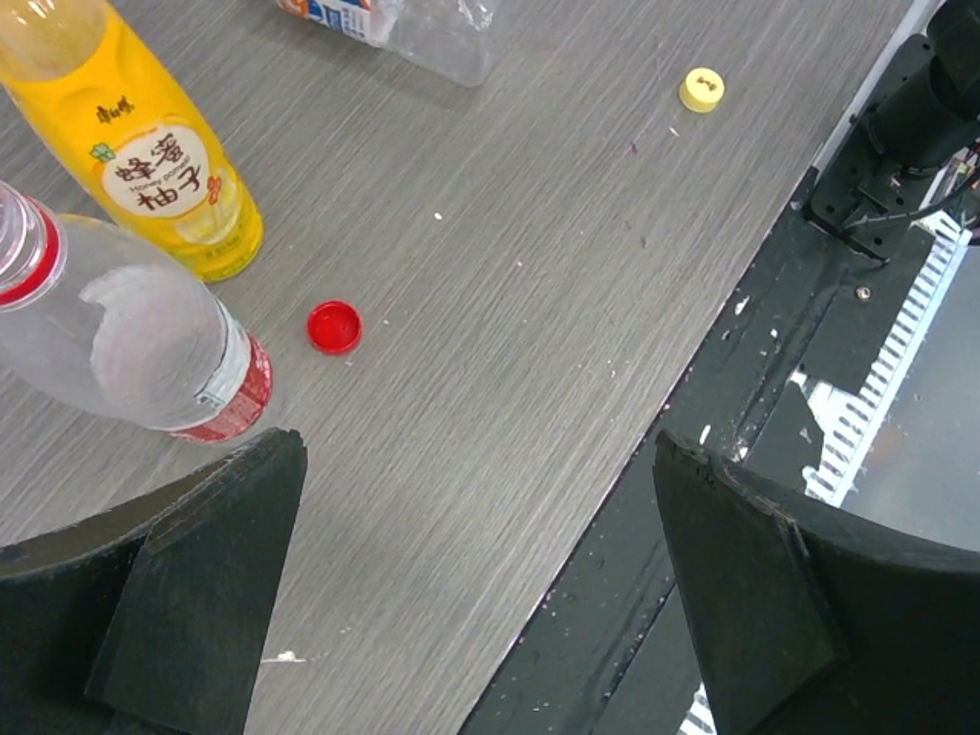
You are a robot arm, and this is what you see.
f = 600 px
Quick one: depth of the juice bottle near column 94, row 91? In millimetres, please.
218mm
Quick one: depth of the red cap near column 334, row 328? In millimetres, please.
365mm
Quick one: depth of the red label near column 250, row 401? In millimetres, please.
285mm
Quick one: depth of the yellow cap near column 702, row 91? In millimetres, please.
431mm
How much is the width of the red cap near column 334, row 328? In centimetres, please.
3.2cm
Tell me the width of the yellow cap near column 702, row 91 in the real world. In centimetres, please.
3.0cm
